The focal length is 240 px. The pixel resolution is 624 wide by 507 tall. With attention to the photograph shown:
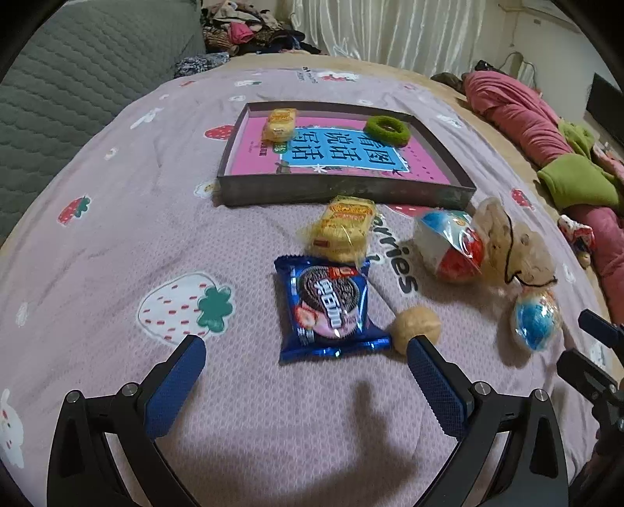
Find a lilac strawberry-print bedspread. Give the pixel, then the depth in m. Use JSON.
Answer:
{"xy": [117, 242], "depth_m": 0.183}

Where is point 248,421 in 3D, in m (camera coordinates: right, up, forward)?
(-0.035, -0.090, 0.118)

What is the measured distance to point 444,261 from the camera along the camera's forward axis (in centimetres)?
16.0

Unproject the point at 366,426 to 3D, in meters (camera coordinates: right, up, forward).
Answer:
(0.035, -0.095, 0.118)

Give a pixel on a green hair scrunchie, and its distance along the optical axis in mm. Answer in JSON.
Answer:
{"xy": [387, 131], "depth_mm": 313}

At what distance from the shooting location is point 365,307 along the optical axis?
0.148m

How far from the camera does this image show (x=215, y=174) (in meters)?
0.257

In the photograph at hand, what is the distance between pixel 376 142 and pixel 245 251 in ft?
0.895

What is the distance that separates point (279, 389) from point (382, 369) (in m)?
0.067

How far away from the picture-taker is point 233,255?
19.1cm

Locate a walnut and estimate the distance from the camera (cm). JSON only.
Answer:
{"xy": [415, 328], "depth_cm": 13.6}

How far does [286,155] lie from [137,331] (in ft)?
0.849

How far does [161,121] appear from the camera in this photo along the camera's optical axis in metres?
0.346

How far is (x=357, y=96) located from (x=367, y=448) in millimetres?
604

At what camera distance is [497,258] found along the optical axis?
0.141 m

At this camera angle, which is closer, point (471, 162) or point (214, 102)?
point (471, 162)

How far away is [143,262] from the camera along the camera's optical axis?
174 millimetres

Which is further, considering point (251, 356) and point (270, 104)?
point (270, 104)

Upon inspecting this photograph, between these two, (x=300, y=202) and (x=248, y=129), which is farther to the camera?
(x=248, y=129)

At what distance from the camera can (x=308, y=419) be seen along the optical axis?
0.121 m

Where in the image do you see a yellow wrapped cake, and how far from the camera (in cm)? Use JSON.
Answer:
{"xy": [279, 125], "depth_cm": 28.7}

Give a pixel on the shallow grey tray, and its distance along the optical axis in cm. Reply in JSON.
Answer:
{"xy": [343, 191], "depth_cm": 23.4}

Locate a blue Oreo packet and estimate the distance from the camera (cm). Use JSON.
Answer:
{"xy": [330, 308], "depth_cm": 14.7}
